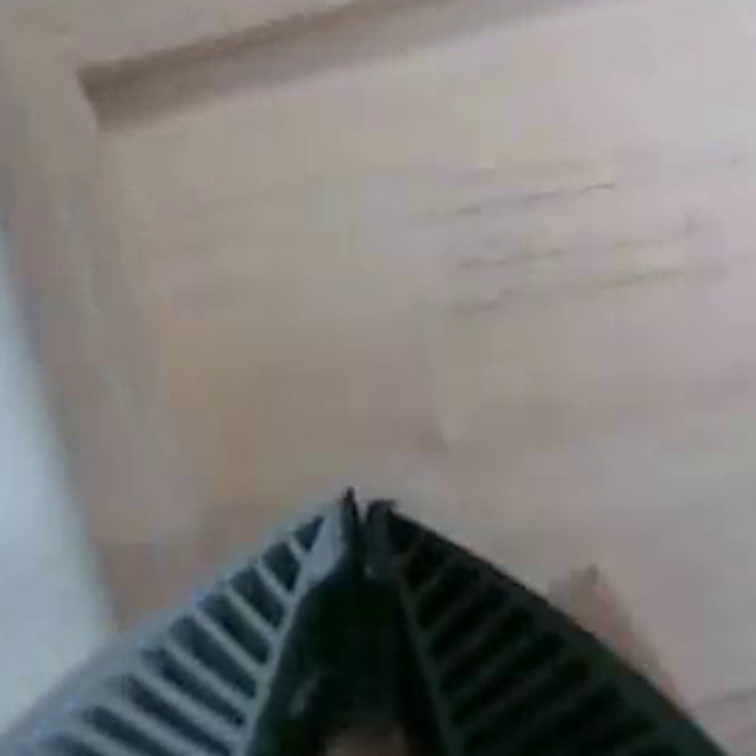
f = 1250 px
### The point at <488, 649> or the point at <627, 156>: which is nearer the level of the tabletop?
the point at <627, 156>

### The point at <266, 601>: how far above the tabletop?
0.019 m

